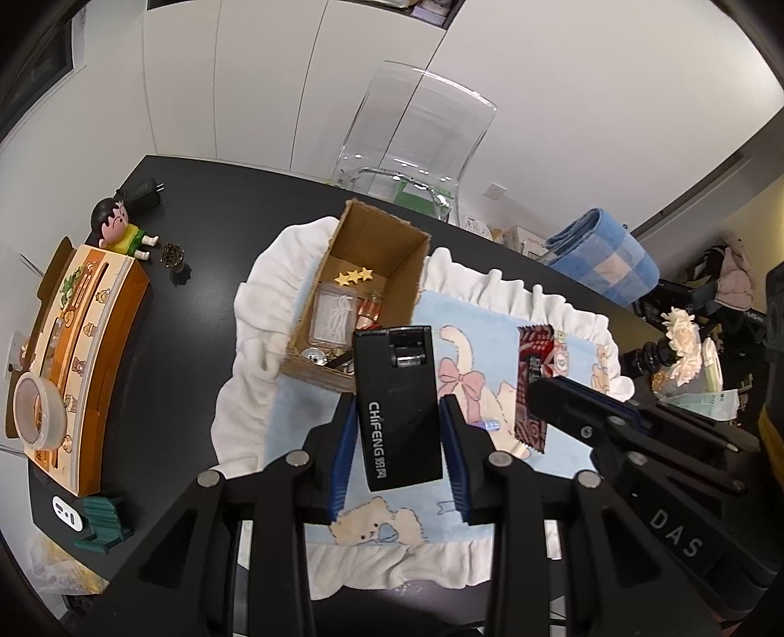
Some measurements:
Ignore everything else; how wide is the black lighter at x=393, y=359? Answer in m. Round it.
Around 0.03 m.
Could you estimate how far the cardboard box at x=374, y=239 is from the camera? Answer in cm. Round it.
Around 39 cm.
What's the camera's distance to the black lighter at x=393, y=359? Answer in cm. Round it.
Around 11 cm.
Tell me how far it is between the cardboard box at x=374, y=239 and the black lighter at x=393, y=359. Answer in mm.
Around 300 mm.
